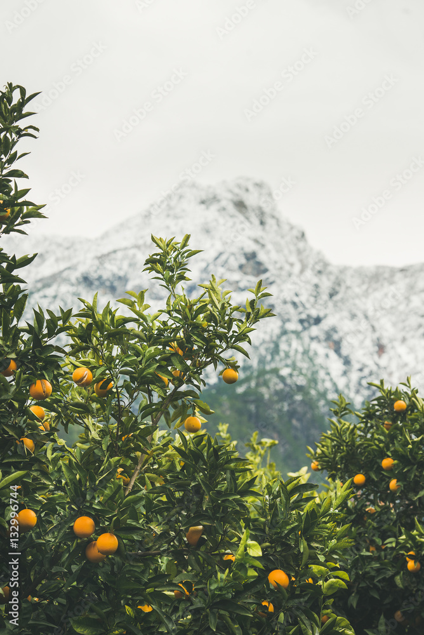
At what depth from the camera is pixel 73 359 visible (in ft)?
10.5

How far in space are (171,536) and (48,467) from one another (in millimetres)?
868

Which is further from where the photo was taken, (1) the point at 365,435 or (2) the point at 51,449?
(1) the point at 365,435

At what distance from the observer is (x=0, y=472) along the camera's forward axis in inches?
92.5

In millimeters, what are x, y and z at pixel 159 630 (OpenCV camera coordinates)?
(-283, 1673, 2475)

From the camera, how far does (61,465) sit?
253cm

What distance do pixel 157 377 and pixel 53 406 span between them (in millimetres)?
643

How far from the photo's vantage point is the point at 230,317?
10.4 feet

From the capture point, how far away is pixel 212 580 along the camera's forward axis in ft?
7.98

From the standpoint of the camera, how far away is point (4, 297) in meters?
2.77

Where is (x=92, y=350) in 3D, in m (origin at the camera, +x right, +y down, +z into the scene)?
(-0.79, 0.22, 3.07)

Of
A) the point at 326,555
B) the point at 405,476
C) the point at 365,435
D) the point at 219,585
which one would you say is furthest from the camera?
the point at 365,435

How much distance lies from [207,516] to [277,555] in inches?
20.6

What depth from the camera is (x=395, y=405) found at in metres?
5.56

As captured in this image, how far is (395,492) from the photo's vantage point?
5.03 metres

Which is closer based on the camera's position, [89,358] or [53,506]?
[53,506]

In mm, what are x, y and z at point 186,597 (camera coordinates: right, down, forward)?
(-150, 1627, 2695)

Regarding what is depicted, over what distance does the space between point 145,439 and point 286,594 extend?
1.18m

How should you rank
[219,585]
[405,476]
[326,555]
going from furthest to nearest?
[405,476] > [326,555] > [219,585]

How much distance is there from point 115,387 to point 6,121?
1.93 metres

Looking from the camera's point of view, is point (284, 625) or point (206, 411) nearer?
point (284, 625)

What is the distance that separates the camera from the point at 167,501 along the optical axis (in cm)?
281

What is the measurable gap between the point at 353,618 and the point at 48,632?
12.2ft
